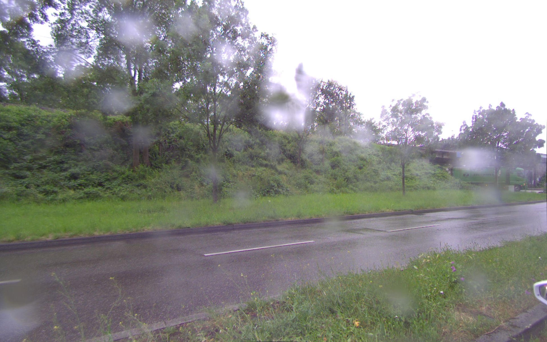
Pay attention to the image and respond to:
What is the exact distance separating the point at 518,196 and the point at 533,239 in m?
21.9

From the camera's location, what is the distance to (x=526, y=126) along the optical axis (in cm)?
2695

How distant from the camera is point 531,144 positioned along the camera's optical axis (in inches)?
1010

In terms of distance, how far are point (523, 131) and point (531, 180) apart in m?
56.8

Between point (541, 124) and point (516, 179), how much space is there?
22.8 meters

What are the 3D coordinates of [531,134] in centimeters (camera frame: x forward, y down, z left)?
(2651, -350, -2422)

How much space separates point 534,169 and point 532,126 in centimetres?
5682

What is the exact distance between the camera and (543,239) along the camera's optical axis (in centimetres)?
552

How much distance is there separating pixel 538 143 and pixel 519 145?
4228 millimetres

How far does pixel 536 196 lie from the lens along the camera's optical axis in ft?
79.5

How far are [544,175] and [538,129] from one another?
58.2 m

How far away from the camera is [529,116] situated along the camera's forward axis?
2600 cm

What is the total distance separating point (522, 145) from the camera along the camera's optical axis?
2618 centimetres

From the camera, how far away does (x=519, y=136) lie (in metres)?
29.7

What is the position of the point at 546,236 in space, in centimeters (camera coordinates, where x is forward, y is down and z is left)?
(584, 126, -563)

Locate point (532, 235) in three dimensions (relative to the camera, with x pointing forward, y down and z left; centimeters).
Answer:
(640, 137, -586)

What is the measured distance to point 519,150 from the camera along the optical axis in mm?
25776

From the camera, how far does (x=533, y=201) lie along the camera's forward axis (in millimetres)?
23388
